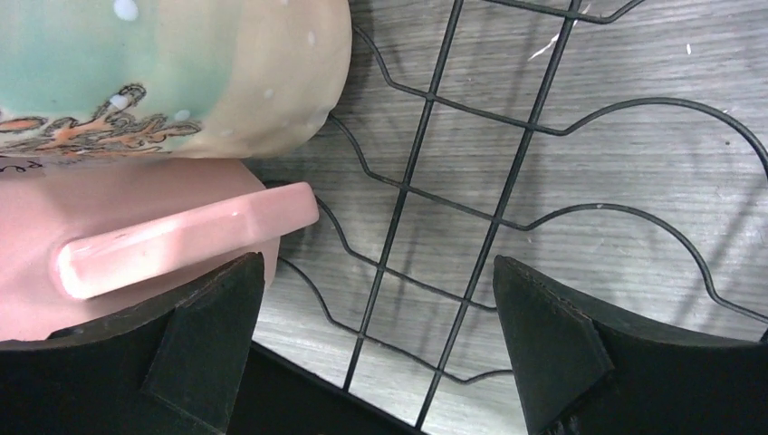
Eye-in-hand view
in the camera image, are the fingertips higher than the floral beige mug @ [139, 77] No.
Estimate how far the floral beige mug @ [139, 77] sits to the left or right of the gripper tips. 5.1 centimetres to the left.
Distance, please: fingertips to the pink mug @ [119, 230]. About 8.4 centimetres.
